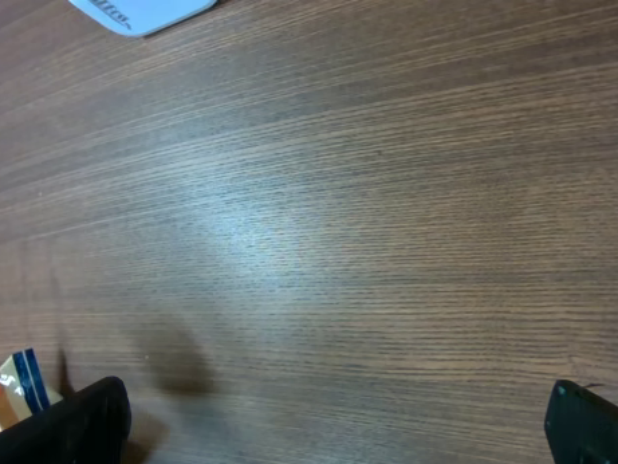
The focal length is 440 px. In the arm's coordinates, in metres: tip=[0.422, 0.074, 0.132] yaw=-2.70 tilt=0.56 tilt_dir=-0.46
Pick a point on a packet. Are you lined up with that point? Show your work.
Packet: at (15, 396)
Spot straight below the gripper: (438, 307)
Error right in the picture ≈ -0.294 m
Error up in the picture ≈ -0.078 m
Picture right, in the arm's axes = (cos(yaw), sin(yaw)) = (cos(-2.70), sin(-2.70)) = (-0.904, -0.427)
Picture up, in the arm's axes = (-sin(yaw), cos(yaw)) = (0.427, -0.904)
Move = error right × picture right + error up × picture up = -0.294 × (-0.904, -0.427) + (-0.078) × (0.427, -0.904) = (0.232, 0.196) m
New position = tip + move = (0.422, 0.074) + (0.232, 0.196) = (0.654, 0.270) m
Distance to move = √(0.232² + 0.196²) = 0.304 m
Lined up (within 0.02 m)? 0.304 ≥ 0.02, so no
